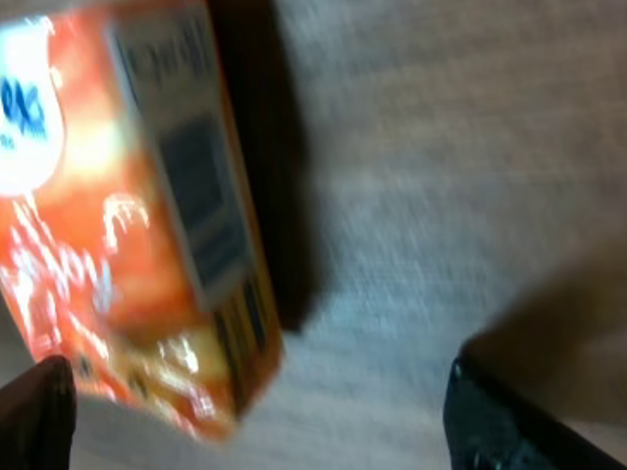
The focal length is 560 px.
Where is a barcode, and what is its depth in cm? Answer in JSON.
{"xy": [193, 157], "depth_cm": 8.5}
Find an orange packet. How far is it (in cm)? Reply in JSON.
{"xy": [76, 104], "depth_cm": 7.8}
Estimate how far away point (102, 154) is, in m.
0.080
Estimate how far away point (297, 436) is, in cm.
12.9
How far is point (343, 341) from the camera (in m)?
0.108
